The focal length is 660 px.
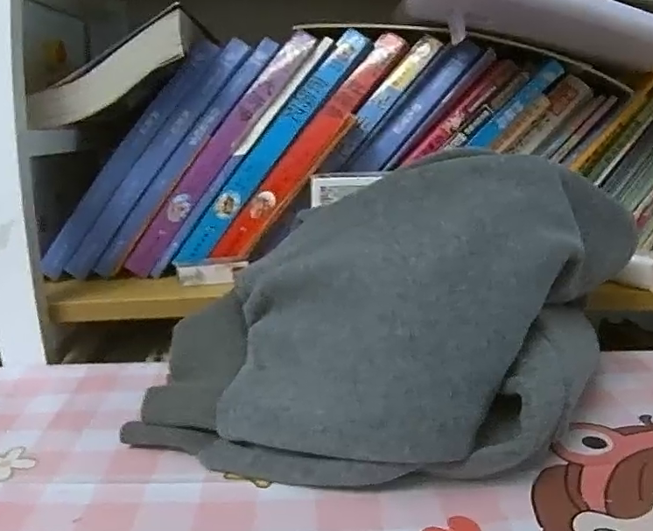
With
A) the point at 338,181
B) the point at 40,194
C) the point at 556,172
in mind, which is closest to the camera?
the point at 556,172

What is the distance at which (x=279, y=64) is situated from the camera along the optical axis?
0.496 metres

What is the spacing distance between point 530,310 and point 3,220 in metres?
0.351

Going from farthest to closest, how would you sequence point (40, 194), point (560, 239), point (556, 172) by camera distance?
1. point (40, 194)
2. point (556, 172)
3. point (560, 239)

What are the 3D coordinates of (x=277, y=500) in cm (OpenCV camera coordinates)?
(-2.2, 10.1, 26.8)

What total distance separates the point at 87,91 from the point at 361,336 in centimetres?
30.0

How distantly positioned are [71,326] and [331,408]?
0.298 meters

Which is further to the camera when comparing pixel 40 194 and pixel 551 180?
pixel 40 194

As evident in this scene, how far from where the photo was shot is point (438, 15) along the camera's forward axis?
46.3 cm

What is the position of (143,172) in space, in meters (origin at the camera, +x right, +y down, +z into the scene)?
(-0.145, -0.078, 0.508)

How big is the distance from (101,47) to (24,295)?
0.345 metres

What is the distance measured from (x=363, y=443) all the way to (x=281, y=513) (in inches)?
1.80

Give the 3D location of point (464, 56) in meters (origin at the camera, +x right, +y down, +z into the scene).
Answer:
(0.107, -0.169, 0.495)

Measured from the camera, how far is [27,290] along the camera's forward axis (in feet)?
1.422

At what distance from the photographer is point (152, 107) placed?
504mm

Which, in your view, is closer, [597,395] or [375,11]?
[597,395]

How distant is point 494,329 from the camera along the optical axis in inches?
10.82

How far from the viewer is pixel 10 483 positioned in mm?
283

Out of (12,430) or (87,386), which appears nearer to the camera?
(12,430)

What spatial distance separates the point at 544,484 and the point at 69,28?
591 millimetres

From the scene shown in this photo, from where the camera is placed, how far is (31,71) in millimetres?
499

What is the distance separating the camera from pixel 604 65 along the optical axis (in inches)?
19.30

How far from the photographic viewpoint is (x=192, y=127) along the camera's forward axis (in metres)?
0.505
